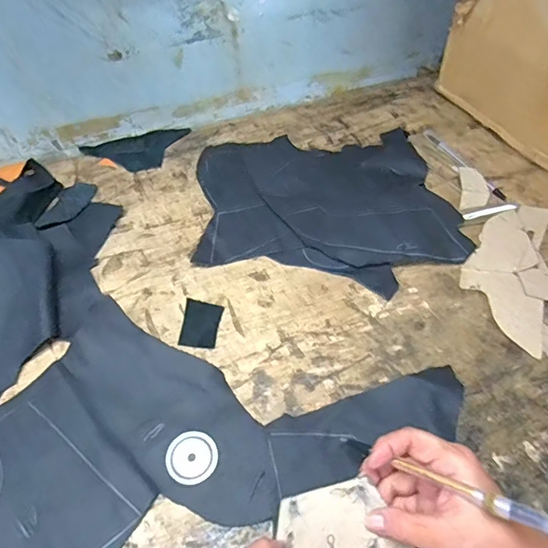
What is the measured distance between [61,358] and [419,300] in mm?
350

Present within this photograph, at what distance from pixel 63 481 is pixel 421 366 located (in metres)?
0.318

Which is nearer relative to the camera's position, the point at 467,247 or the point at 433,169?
the point at 467,247

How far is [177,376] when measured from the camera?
414mm

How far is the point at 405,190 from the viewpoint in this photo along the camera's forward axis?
0.559m

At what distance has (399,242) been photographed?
1.651ft

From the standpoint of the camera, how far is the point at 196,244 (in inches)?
20.36

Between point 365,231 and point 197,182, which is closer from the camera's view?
point 365,231

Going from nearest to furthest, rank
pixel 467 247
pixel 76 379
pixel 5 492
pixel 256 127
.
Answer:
1. pixel 5 492
2. pixel 76 379
3. pixel 467 247
4. pixel 256 127

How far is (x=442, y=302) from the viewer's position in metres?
0.478

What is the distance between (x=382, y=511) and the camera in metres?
0.323

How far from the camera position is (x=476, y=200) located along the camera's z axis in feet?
1.837

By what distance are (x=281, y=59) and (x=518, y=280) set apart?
1.372 ft

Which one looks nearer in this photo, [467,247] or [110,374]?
[110,374]

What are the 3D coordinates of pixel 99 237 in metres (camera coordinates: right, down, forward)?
(-0.194, -0.040, 0.520)

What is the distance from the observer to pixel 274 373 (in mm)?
426

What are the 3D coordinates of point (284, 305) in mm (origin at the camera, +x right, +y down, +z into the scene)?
(11, 32, 472)

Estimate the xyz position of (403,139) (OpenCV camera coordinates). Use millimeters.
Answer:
(174, -181, 630)

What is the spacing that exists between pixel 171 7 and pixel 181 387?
16.94 inches

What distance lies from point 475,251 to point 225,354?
0.295 metres

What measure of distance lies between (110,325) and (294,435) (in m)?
0.190

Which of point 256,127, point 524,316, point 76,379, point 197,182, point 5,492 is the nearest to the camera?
point 5,492

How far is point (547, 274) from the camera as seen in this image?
0.496 meters
